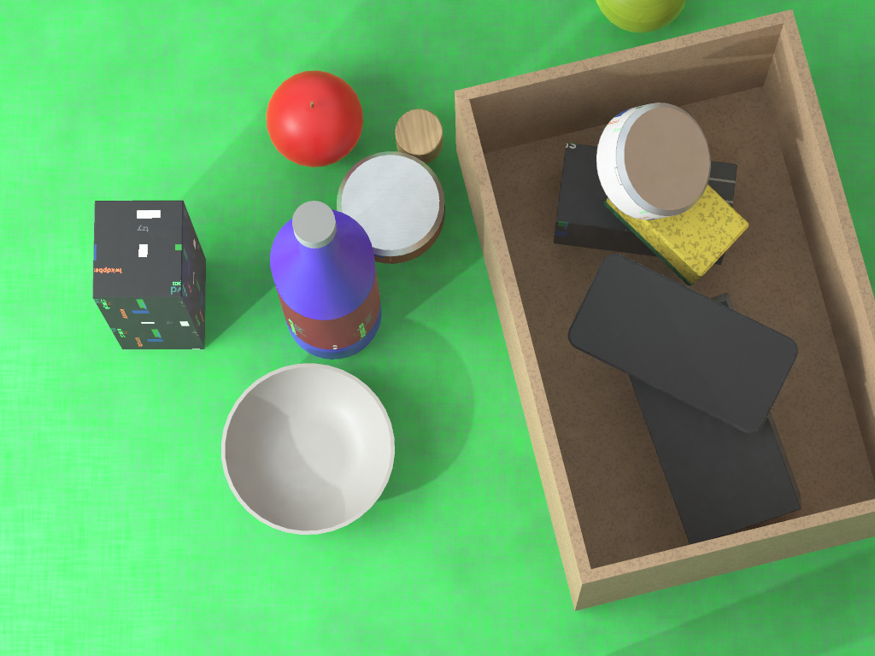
> the depth at the bowl at [308, 448]?
240cm
> Report the depth value at the bottle at [326, 281].
221cm
> Need depth of the can at [653, 161] from the camera.
227cm
> What's the depth of the cylinder at [419, 135] in this frame?
242cm
> Tell me the distance from the camera to the surface at [725, 559].
229cm
> depth of the surface at [391, 8]
248cm
> Using depth, how far is the bowl at [308, 448] from the cylinder at [419, 135]?
26cm
> How far away from the viewer does the surface at [546, 307] sit?
242cm
